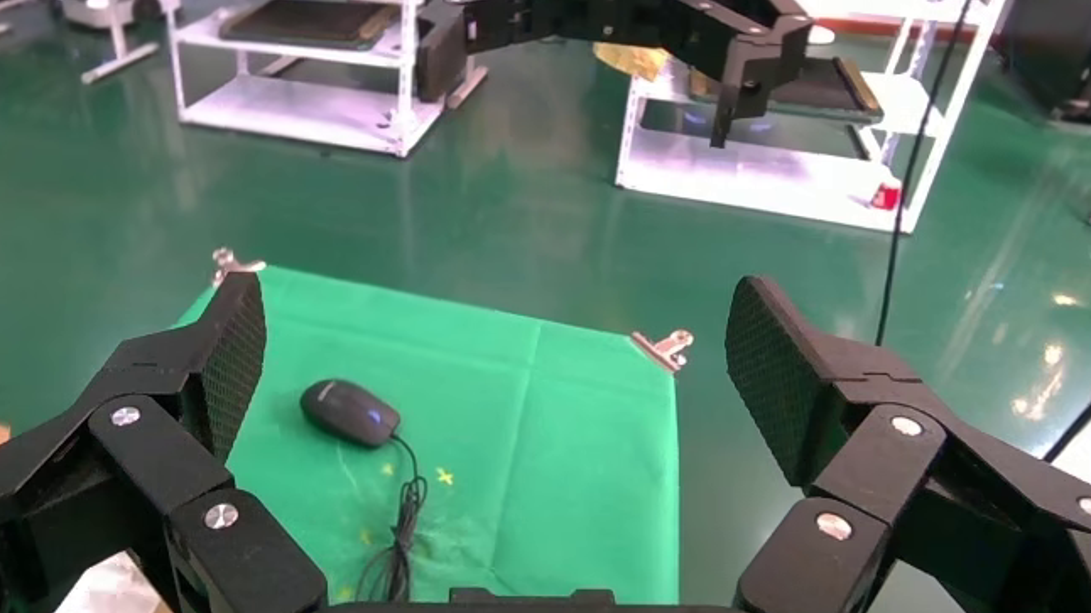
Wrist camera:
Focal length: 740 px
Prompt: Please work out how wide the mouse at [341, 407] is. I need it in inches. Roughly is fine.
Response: 2 inches

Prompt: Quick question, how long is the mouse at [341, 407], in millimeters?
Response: 93 millimeters

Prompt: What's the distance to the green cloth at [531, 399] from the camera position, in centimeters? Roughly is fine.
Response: 76 centimeters

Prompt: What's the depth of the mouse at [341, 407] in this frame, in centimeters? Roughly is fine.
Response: 70 centimeters

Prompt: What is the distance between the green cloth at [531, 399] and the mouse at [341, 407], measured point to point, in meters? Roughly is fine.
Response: 0.20 meters

